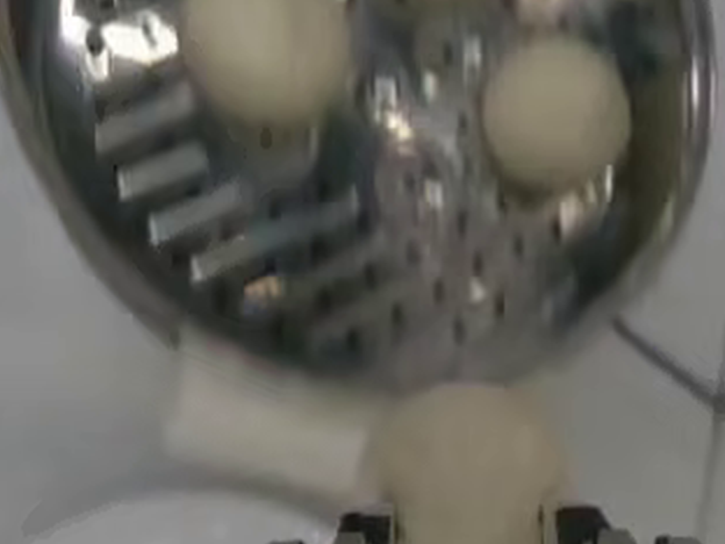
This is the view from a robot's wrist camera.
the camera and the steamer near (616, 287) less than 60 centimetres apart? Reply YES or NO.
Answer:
YES
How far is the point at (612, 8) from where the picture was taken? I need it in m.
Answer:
0.385 metres
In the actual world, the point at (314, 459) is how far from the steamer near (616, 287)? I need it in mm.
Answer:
148 millimetres
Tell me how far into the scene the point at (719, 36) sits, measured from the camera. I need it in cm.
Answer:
59.6 centimetres
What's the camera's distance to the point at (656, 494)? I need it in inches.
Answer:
21.0 inches
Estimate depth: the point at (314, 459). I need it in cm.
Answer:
30.3 centimetres
